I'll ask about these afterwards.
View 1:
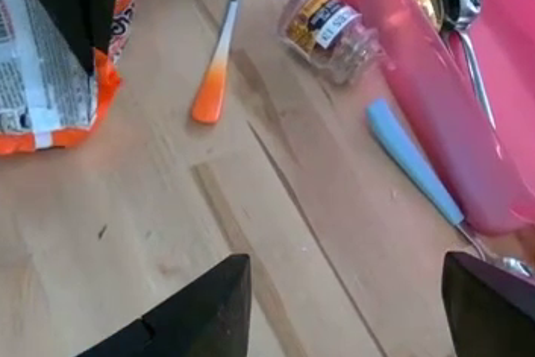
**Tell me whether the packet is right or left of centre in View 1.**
Left.

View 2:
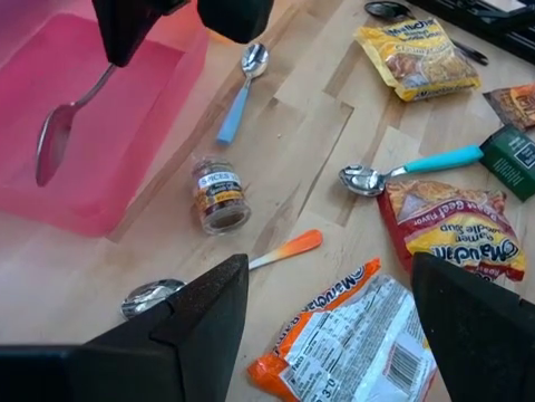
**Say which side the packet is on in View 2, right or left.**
Right.

